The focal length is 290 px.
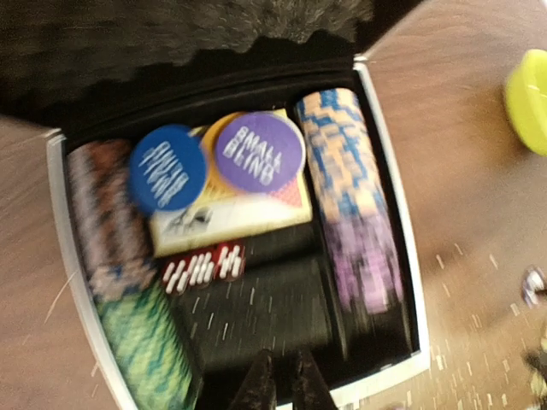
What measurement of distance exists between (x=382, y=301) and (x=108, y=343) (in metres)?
0.17

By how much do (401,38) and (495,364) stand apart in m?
0.33

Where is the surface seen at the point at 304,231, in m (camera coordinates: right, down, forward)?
(0.015, 0.012, 0.182)

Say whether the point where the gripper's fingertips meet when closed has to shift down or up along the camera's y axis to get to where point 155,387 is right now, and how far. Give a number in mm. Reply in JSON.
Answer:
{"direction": "down", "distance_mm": 47}

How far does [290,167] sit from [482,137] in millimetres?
196

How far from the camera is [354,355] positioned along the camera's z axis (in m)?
0.17

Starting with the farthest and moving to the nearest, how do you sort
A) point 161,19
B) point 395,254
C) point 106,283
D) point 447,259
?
point 447,259 > point 395,254 > point 106,283 > point 161,19

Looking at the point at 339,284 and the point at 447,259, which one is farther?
the point at 447,259

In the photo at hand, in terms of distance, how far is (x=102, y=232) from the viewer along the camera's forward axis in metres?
0.13

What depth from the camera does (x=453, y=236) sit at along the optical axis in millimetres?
206

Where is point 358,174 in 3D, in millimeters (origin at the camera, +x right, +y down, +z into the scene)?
(42, -21, 150)

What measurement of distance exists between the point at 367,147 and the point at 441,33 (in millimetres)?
186

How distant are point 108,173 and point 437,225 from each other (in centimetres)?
22.9

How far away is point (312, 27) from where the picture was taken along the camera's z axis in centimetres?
13.5

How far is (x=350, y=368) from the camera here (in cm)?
16.4

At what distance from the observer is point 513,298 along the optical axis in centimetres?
21.4

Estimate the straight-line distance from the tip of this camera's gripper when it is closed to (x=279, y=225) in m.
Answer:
0.09

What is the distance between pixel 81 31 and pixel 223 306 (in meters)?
0.17

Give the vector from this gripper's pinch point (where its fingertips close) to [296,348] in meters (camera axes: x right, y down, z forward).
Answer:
(0.010, 0.039, 0.089)

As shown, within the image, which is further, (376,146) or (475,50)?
(475,50)

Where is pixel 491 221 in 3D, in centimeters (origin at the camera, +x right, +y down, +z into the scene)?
(18.9, 0.7, 21.2)

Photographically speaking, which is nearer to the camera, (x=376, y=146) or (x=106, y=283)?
(x=106, y=283)

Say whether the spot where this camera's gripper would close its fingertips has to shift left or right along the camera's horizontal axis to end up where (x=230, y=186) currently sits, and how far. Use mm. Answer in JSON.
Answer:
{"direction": "left", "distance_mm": 28}

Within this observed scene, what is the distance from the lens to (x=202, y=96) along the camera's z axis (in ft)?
0.48

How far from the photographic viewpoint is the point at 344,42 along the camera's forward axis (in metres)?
0.15

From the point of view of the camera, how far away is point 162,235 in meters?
0.15

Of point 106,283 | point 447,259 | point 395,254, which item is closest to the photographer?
point 106,283
